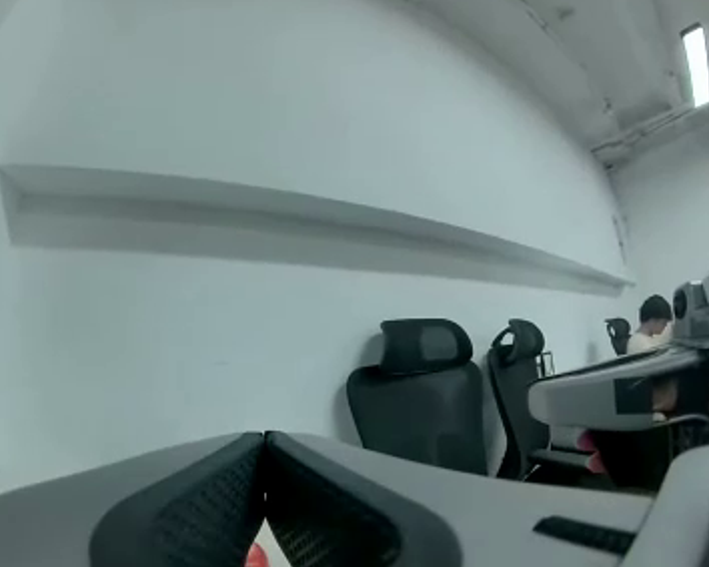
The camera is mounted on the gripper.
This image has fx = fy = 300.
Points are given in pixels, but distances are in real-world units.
Between the point at 469,73 and the point at 409,295, the distance is 158.5 cm.
The distance from the point at 115,367 to the point at 23,251 is 41.1 cm.
The distance of the point at 75,51 from the point at 369,183 is about 98.8 cm.
Comparing how far the point at 75,51 and the point at 469,73 are from the camera, the nearer is the point at 75,51.
Comparing the point at 409,295 and the point at 23,251, the more distant object is the point at 409,295.
